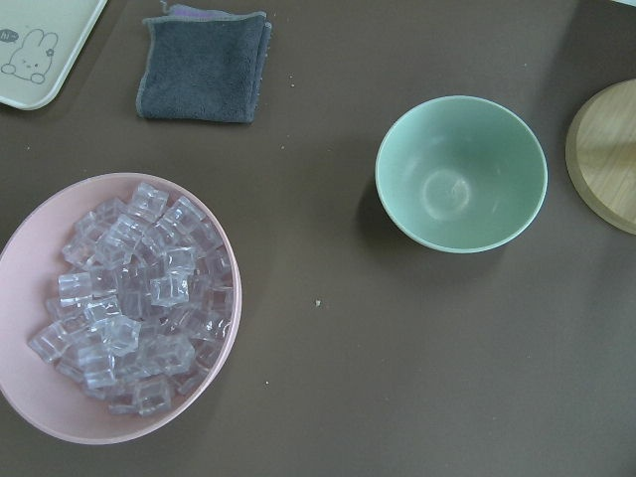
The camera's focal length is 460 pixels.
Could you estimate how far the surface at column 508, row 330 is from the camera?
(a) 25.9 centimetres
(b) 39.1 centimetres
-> (b) 39.1 centimetres
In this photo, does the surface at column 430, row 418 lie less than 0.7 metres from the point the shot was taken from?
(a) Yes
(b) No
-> (a) Yes
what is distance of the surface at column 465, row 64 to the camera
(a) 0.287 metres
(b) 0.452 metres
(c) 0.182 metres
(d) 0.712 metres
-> (b) 0.452 metres
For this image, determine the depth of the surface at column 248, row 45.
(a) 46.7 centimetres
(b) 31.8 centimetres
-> (a) 46.7 centimetres
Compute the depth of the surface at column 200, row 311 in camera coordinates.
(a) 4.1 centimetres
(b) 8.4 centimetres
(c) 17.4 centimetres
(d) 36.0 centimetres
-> (d) 36.0 centimetres
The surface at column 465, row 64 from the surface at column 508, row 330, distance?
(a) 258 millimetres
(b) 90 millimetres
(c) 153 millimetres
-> (a) 258 millimetres
